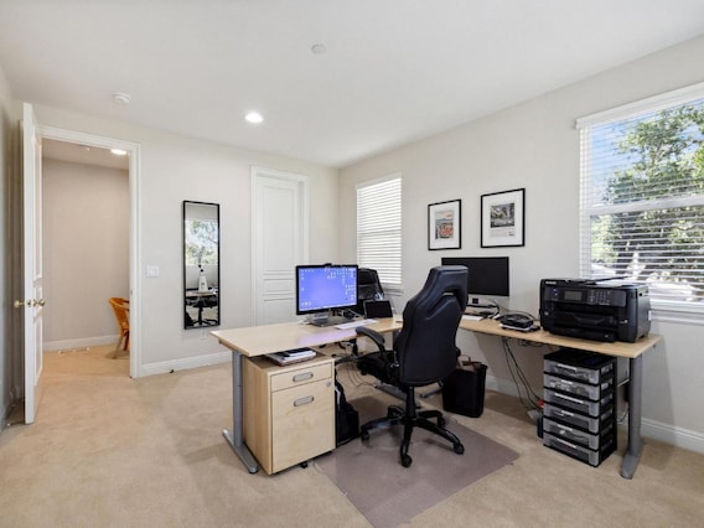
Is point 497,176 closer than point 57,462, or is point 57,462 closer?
point 57,462

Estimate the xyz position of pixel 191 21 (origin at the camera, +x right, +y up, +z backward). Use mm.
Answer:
(-944, 1427, -2083)

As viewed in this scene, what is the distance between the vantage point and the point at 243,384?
231 centimetres

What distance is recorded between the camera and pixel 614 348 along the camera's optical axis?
78.7 inches

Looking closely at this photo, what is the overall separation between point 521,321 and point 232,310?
326 cm

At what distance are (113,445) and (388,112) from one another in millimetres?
3422

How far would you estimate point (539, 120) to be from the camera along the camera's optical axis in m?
2.97

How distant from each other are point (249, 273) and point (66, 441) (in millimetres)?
2429

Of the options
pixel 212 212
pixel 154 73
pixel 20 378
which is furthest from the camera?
pixel 212 212

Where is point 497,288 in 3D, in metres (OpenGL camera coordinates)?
(1.30, -0.22, -3.10)

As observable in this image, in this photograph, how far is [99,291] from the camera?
17.1 feet

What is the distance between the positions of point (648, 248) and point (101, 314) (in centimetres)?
646

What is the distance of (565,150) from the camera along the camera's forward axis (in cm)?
282

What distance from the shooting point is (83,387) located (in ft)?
11.3

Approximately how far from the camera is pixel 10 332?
294cm

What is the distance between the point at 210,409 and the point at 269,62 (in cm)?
275

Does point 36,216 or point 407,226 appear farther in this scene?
point 407,226

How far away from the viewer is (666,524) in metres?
1.61

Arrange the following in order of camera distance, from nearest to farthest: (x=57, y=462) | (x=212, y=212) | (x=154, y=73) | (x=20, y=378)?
(x=57, y=462), (x=154, y=73), (x=20, y=378), (x=212, y=212)

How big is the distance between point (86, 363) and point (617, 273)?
5517mm

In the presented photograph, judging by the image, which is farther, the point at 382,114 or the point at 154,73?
the point at 382,114

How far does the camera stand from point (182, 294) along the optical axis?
4.01 m

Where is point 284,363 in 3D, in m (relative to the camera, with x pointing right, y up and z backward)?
(-0.39, -0.58, -2.06)
